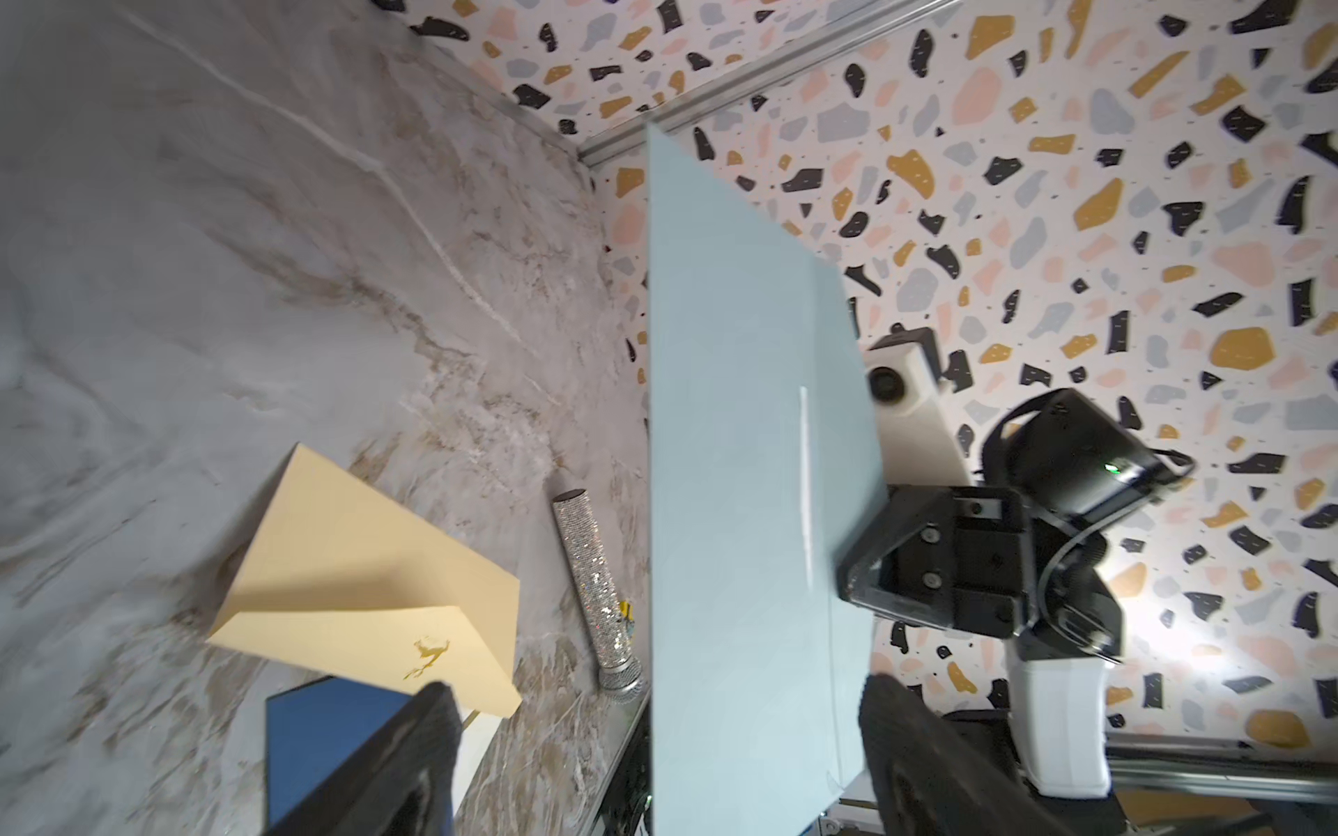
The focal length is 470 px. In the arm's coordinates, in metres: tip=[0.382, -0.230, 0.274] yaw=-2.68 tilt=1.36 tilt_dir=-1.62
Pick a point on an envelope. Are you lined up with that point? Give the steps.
Envelope: pixel (359, 596)
Spot straight below the gripper: (63, 723)
Gap right in the picture ≈ 0.099 m
Gap up in the picture ≈ 0.067 m
Picture right, in the arm's axes = (cos(yaw), sin(yaw)) = (cos(-2.68), sin(-2.68)) = (-0.895, -0.445)
Picture up, in the arm's axes = (-sin(yaw), cos(yaw)) = (0.445, -0.895)
Move = gap right × picture right + gap up × picture up = 0.099 × (-0.895, -0.445) + 0.067 × (0.445, -0.895) = (-0.059, -0.104) m
Target = tip + move = (0.382, -0.230) + (-0.059, -0.104) = (0.323, -0.334) m
Distance to move = √((-0.059)² + (-0.104)²) = 0.120 m
Lined up (within 0.02 m)? 0.120 ≥ 0.02, so no
